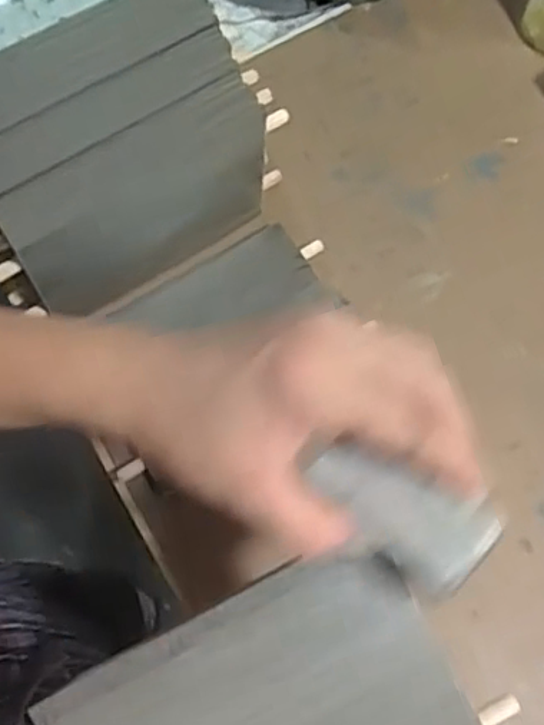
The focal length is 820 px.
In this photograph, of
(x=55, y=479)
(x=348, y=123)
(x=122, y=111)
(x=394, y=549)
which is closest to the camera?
(x=394, y=549)

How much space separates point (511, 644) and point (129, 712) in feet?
0.82

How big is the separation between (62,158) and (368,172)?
0.22 metres

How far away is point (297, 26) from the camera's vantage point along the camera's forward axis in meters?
0.61

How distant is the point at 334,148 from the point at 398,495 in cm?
32.8

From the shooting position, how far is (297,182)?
0.55m

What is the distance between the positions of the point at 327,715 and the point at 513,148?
1.345ft

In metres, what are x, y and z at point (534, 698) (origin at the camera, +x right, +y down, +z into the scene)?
(0.147, 0.188, 0.463)

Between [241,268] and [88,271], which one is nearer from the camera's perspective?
[88,271]

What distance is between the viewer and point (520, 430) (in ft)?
1.69

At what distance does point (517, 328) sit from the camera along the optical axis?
0.54 meters

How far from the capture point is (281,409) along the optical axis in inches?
11.11

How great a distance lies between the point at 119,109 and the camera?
0.44m

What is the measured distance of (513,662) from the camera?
0.47m

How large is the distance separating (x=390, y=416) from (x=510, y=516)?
0.24 m

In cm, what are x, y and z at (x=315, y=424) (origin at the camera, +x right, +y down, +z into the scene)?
(1.5, 2.2, 28.5)

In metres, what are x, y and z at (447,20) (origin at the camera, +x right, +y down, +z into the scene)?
(0.125, -0.244, 0.602)

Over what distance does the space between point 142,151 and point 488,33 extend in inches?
11.87

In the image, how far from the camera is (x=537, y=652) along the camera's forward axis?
472mm

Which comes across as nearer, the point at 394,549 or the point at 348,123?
the point at 394,549

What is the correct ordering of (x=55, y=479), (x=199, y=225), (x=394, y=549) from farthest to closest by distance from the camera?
(x=55, y=479) → (x=199, y=225) → (x=394, y=549)

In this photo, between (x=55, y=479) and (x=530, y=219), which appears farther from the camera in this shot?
(x=55, y=479)

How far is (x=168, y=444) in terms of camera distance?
299mm
